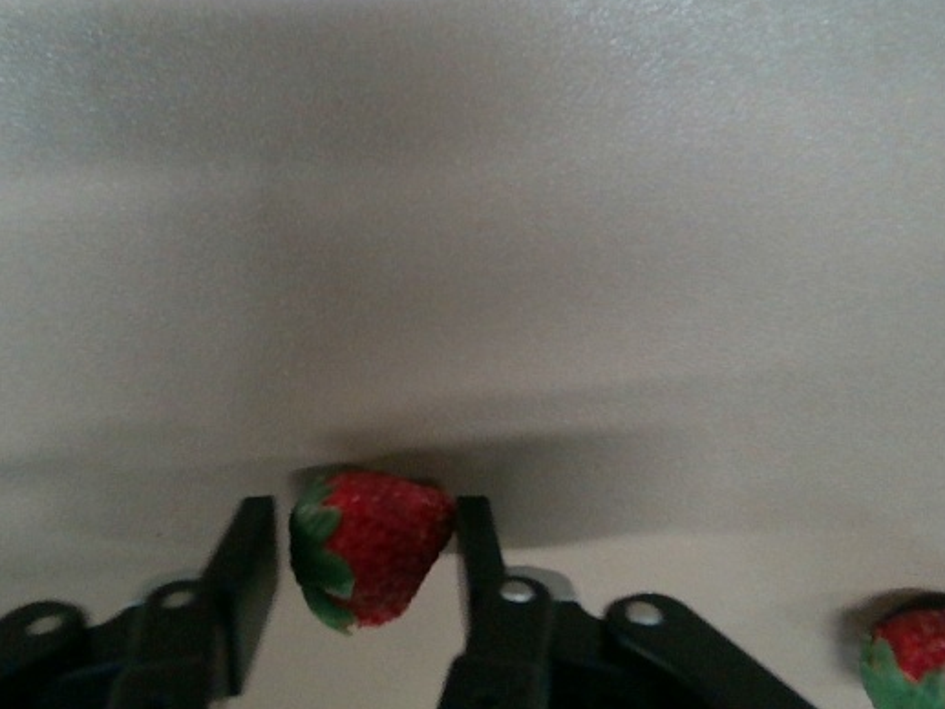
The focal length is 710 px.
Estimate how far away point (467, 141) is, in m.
0.13
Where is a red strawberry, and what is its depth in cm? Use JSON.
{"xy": [371, 532], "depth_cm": 14.1}
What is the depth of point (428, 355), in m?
0.15
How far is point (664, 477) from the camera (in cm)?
15.6
